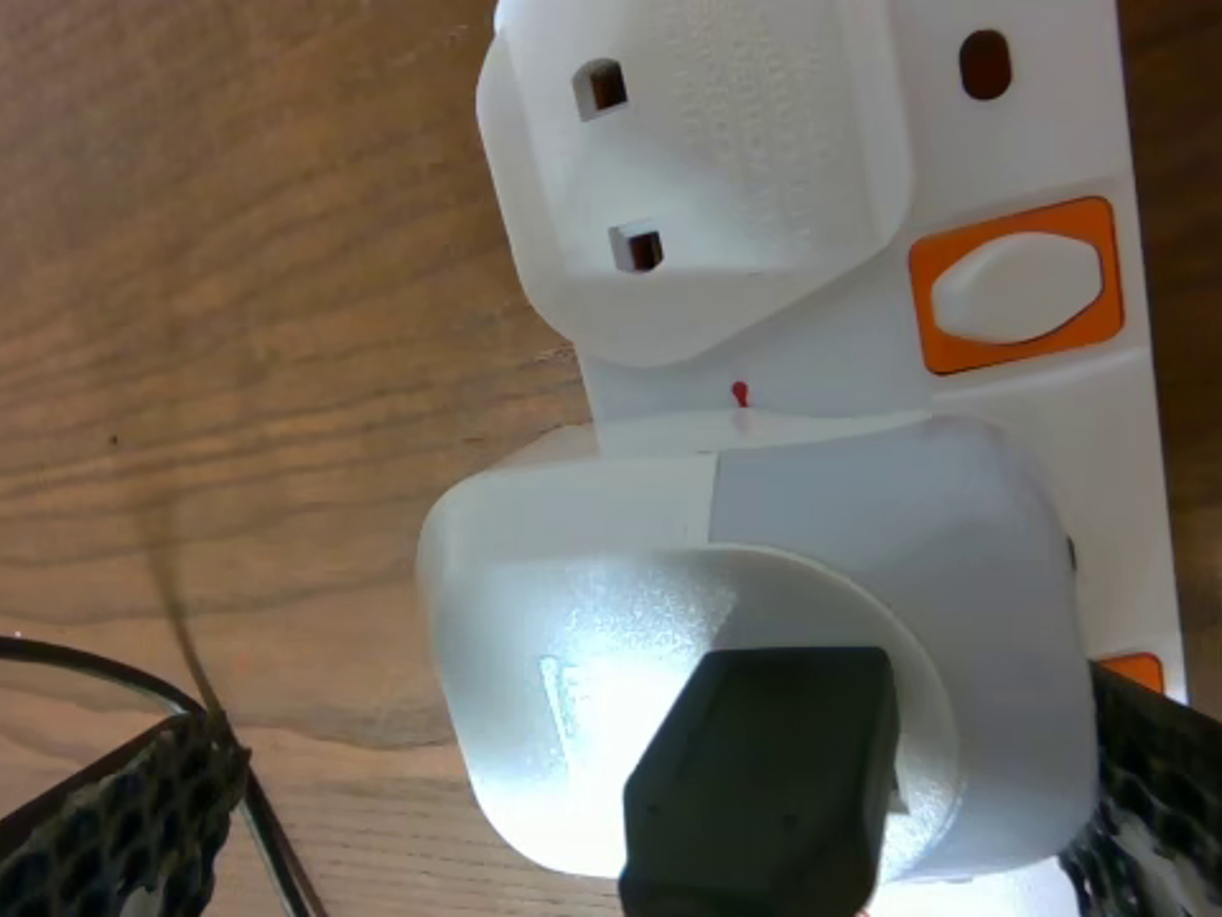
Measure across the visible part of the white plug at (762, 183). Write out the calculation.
Actual size ≈ 4.7 cm
Edges: (497, 183), (910, 183)
Size in the image = 910 − 497 = 413 px
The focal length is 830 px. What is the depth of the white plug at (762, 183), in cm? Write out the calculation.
Distance = focal length × actual size ÷ size in the image = 830 × 4.7 ÷ 413 = 9.4 cm
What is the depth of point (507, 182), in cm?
10.0
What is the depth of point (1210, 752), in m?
0.07
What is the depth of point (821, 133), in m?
0.09
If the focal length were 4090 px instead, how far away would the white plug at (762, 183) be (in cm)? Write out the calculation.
Distance = focal length × actual size ÷ size in the image = 4090 × 4.7 ÷ 413 = 46.5 cm
